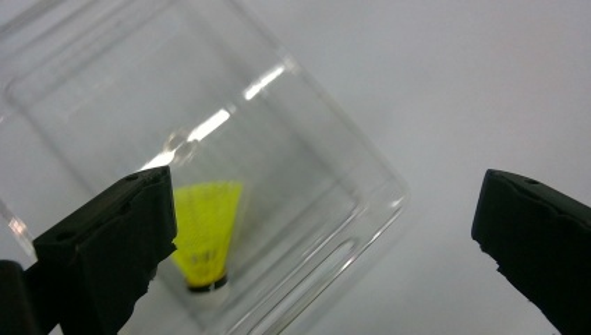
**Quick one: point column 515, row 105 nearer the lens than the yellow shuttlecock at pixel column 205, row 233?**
No

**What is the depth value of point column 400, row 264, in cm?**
22.7 cm

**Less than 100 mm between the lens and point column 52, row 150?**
No

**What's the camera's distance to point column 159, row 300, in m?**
0.213 m

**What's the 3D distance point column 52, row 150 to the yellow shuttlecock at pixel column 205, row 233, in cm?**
13.6 cm

